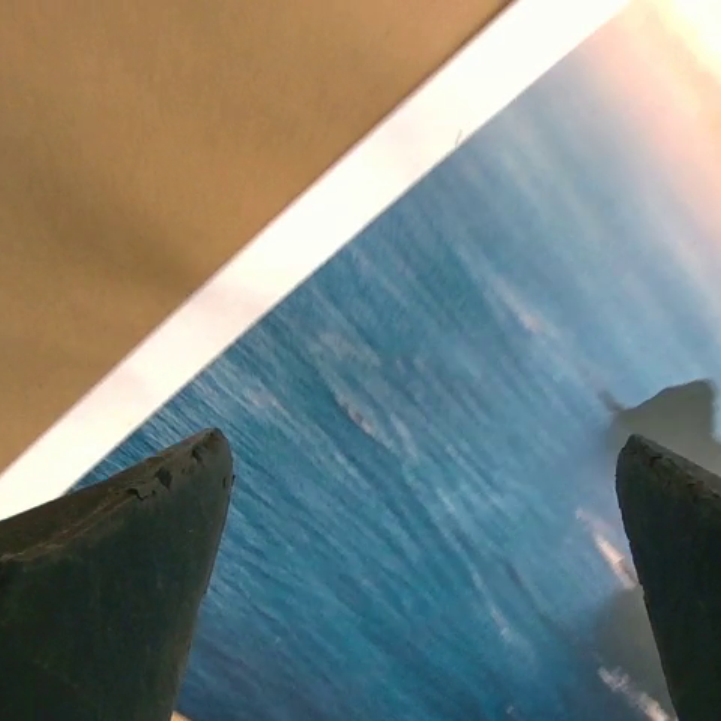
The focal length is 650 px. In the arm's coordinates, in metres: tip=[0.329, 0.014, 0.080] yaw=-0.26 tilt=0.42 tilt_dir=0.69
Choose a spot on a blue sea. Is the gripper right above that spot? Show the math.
Blue sea: pixel (419, 597)
Where the gripper would land: (378, 333)
Offset right in the picture ≈ 0.013 m
Offset up in the picture ≈ -0.126 m
Picture right, in the arm's axes = (cos(yaw), sin(yaw)) = (cos(-0.26), sin(-0.26)) = (0.966, -0.257)
Picture up, in the arm's axes = (-sin(yaw), cos(yaw)) = (0.257, 0.966)
Move = offset right × picture right + offset up × picture up = 0.013 × (0.966, -0.257) + (-0.126) × (0.257, 0.966) = (-0.020, -0.125) m
Target = tip + move = (0.329, 0.014) + (-0.020, -0.125) = (0.309, -0.111) m
Length of the move = √((-0.020)² + (-0.125)²) = 0.127 m
Lined up (within 0.02 m)? 0.127 ≥ 0.02, so no
